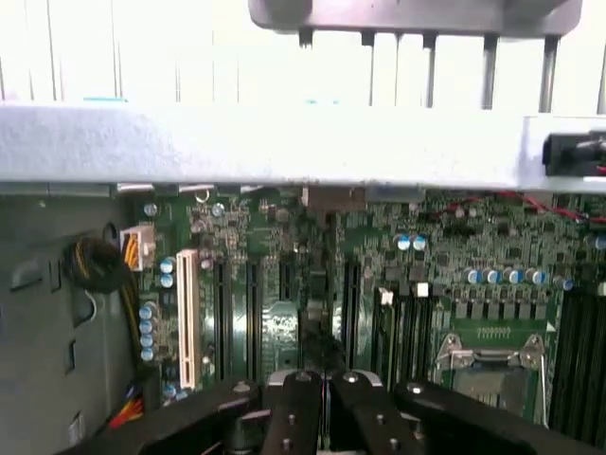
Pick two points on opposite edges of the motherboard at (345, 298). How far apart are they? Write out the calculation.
Physical span ≈ 28.0 cm
Edge pixels: (139, 289), (574, 310)
Span in pixels = √((574 − 139)² + (310 − 289)²) = 436 px
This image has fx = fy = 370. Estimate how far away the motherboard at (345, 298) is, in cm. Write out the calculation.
Depth = focal length × physical span / span in pixels = 370 × 28.0 / 436 = 23.8 cm
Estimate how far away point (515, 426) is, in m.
0.08
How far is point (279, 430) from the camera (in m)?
0.08
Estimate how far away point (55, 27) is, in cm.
23.1
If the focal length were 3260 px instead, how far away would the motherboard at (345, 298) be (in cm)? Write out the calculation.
Depth = focal length × physical span / span in pixels = 3260 × 28.0 / 436 = 209.4 cm
